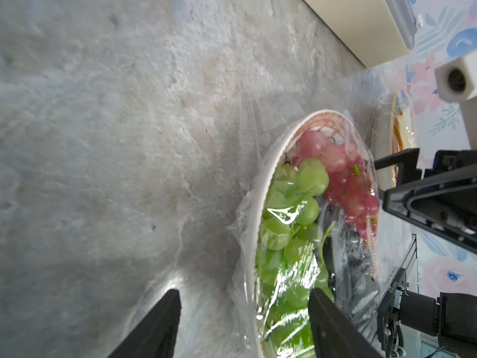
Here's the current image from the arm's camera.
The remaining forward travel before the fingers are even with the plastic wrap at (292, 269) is 2.3 cm.
